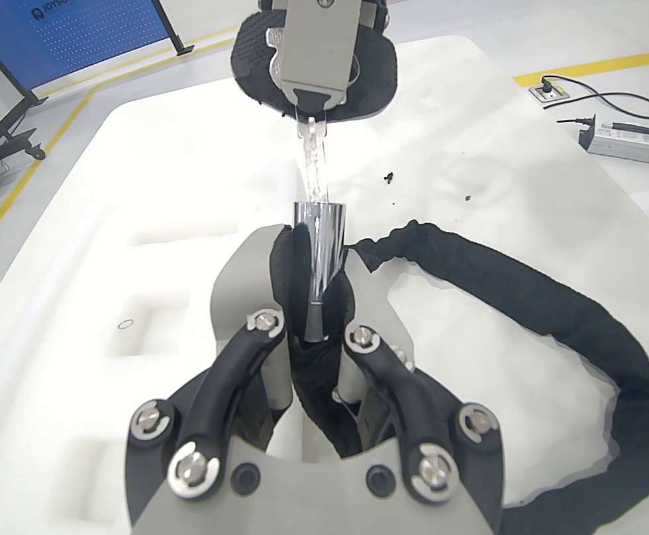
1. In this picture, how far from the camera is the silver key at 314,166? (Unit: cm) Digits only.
11.1
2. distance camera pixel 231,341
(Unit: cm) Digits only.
8.3
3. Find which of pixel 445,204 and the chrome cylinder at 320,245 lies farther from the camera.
pixel 445,204
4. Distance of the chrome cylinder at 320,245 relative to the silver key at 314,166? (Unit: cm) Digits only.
2.9
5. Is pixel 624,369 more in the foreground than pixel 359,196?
Yep.
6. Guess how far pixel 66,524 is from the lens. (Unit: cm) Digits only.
14.7
